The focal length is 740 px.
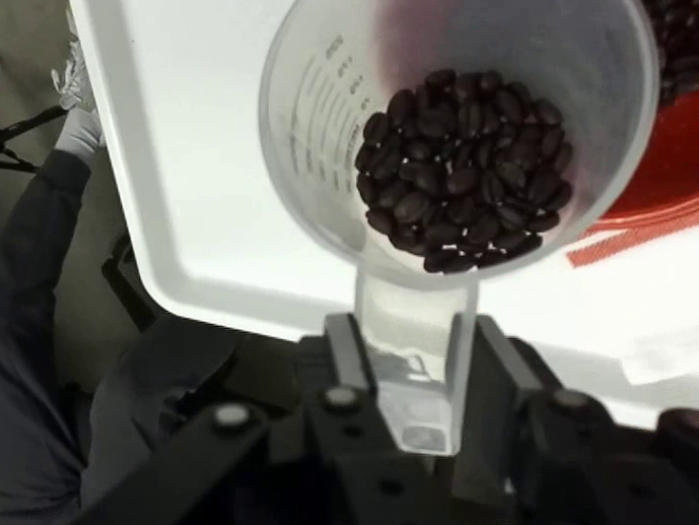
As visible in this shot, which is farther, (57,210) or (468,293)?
(57,210)

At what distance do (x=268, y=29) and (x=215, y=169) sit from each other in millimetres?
105

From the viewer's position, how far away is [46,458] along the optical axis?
4.353ft

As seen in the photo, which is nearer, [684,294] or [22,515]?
[684,294]

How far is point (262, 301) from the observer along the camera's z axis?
20.60 inches

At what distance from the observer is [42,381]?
1319mm

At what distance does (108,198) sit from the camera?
1620 millimetres

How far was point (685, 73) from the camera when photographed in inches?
12.70

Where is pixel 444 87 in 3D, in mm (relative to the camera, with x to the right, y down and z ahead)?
(22, -42, 183)

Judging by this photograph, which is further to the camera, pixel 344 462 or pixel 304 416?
pixel 304 416

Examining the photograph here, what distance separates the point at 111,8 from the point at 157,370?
73.4 centimetres

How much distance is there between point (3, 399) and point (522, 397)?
1.350 metres

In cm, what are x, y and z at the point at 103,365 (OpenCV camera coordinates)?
(-68.1, 28.4, 200.0)

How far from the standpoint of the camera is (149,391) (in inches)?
41.66

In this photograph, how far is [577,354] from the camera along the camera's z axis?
0.457 metres

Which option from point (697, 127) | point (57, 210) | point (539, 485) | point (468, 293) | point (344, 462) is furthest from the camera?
point (57, 210)

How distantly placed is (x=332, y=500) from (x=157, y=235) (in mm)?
438

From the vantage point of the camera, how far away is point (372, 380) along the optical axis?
14.0cm

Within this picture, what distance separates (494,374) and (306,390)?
37mm

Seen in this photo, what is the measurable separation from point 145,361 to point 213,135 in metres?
0.698

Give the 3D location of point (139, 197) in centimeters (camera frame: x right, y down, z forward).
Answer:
(-14.3, -4.4, 49.5)

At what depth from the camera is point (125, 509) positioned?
97 mm

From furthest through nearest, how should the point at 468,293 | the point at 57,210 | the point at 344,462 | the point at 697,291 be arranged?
the point at 57,210 → the point at 697,291 → the point at 468,293 → the point at 344,462
